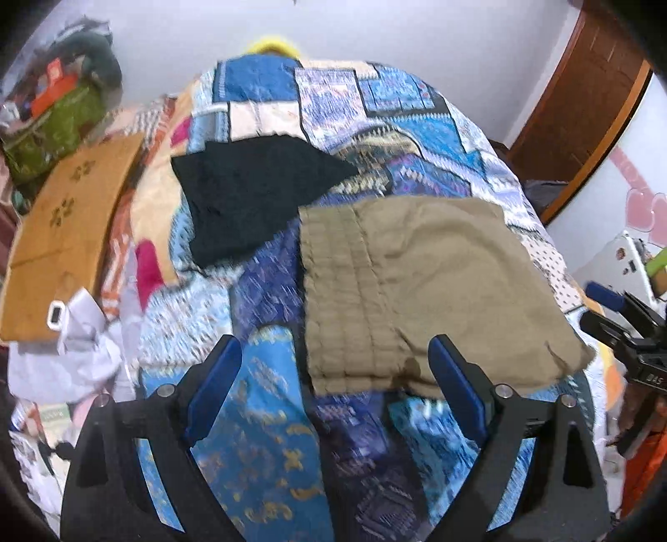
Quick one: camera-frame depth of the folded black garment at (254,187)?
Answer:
Roughly 37 centimeters.
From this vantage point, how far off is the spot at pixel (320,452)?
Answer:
12 centimeters.
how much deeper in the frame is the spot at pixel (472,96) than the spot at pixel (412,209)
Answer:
The spot at pixel (472,96) sits 116 centimeters further back.
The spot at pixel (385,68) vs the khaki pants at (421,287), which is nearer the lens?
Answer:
The khaki pants at (421,287) are in front.
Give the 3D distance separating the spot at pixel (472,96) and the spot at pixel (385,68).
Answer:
About 141 centimeters apart.
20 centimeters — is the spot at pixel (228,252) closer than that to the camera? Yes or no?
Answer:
no
